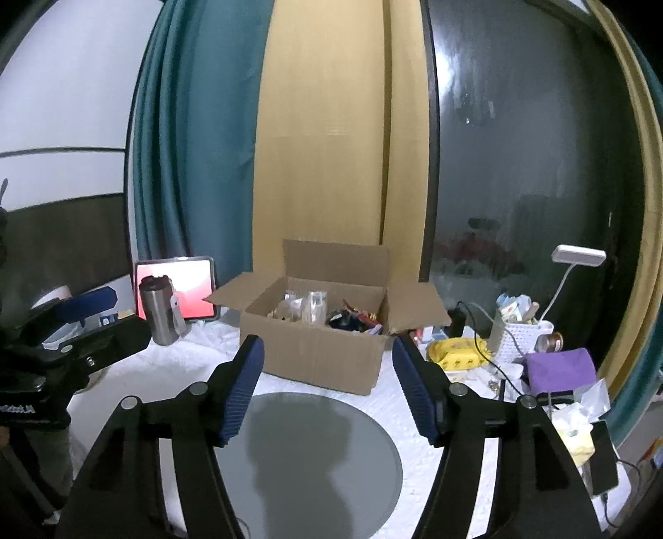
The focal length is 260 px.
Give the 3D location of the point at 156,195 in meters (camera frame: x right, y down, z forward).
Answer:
(-0.510, -0.225, 0.613)

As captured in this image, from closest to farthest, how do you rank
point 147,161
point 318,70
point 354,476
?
point 354,476
point 318,70
point 147,161

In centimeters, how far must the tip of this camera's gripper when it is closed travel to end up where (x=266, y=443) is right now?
30.5

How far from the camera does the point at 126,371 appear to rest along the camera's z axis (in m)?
0.390

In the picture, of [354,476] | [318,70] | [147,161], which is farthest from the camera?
[147,161]

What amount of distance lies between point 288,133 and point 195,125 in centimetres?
27.9

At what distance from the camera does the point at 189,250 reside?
2.246 ft

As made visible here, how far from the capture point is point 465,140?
0.564 meters

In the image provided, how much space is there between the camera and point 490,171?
577 millimetres

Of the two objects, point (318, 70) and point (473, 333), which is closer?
point (318, 70)

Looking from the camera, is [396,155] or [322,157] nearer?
[396,155]

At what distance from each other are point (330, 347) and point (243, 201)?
459mm

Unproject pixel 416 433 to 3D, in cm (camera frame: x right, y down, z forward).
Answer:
(14.4, 26.3, 33.7)

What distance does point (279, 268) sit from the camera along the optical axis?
2.196ft

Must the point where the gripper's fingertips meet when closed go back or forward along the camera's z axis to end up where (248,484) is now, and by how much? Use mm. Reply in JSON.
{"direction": "forward", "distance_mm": 107}

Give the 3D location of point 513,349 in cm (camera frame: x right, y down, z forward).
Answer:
(42.7, 18.0, 45.3)

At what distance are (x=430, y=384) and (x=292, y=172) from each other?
0.568 m

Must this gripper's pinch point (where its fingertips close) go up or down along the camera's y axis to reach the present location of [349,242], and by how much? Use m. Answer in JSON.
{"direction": "up", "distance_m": 0.105}

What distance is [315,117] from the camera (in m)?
0.505

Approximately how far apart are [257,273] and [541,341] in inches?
30.33

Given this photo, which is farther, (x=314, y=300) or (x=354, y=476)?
(x=314, y=300)

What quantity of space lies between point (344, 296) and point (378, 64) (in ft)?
1.958

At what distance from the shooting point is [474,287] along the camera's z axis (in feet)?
2.487

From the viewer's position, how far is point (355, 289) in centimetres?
64.5

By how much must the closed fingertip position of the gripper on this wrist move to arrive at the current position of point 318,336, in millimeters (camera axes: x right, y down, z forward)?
(-17, 76, 297)

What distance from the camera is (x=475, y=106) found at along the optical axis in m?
0.516

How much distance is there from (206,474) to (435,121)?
2.411ft
